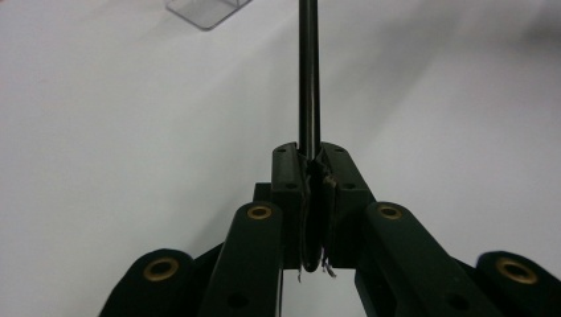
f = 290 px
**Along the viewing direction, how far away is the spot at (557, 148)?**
~21.0 cm

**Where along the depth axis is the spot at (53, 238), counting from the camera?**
~17.2 cm

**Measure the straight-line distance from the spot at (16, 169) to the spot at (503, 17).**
~43.1 cm

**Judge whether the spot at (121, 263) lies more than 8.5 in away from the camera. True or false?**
false

